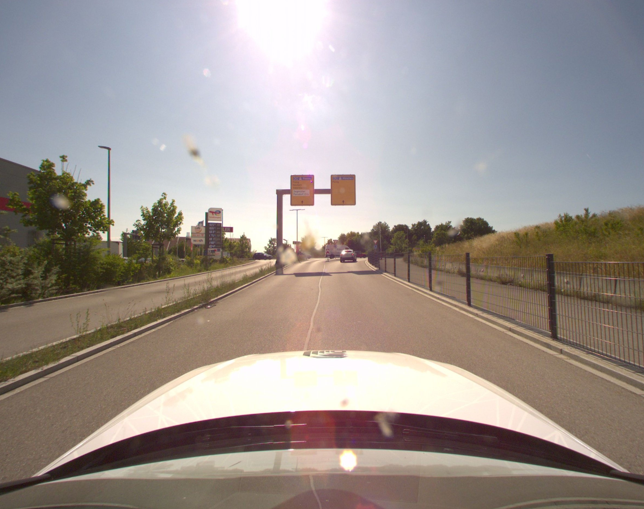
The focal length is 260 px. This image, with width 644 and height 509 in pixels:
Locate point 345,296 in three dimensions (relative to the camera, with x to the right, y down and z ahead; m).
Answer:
(0.77, 1.40, 8.92)

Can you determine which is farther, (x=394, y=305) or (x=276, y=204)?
(x=276, y=204)

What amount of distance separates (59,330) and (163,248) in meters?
13.8

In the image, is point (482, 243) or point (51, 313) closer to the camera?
point (51, 313)

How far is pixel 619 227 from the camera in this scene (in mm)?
14575

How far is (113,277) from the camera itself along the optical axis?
457 inches

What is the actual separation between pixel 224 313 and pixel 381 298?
4.69 metres

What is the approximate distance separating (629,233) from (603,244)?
1039mm

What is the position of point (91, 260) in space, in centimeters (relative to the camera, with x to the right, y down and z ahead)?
(-923, 23, 1054)

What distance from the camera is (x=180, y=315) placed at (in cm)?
679

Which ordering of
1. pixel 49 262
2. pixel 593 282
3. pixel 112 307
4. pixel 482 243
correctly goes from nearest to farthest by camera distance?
1. pixel 112 307
2. pixel 593 282
3. pixel 49 262
4. pixel 482 243

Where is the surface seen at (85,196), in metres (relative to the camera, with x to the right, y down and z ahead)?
(-9.89, -2.41, 10.95)

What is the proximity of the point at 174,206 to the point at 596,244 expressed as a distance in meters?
25.6

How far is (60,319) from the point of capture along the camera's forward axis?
6.26 metres

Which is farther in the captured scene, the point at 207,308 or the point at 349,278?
the point at 349,278

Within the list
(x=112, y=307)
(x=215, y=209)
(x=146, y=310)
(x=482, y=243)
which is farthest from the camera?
(x=215, y=209)

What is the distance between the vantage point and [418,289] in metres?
9.77

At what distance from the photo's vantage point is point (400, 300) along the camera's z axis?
7.98 meters

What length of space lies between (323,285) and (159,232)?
13.1 meters

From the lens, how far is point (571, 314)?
245 inches

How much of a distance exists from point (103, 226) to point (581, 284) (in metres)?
18.5

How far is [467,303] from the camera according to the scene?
22.3 feet

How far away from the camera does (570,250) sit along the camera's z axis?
15151mm
